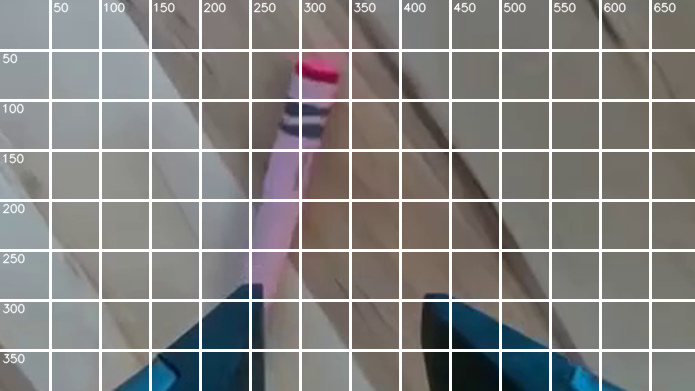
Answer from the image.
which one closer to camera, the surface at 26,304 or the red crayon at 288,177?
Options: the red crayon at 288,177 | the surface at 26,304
the red crayon at 288,177
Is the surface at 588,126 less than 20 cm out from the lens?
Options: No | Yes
Yes
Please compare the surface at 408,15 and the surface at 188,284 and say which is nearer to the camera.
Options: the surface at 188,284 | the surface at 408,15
the surface at 408,15
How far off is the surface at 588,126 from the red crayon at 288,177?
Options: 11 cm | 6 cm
6 cm
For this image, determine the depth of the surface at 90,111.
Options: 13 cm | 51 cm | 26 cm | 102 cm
13 cm
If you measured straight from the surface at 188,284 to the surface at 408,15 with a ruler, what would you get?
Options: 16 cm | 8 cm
8 cm
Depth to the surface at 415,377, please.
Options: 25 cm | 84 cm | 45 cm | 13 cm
13 cm
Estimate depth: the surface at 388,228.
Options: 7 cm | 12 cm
12 cm
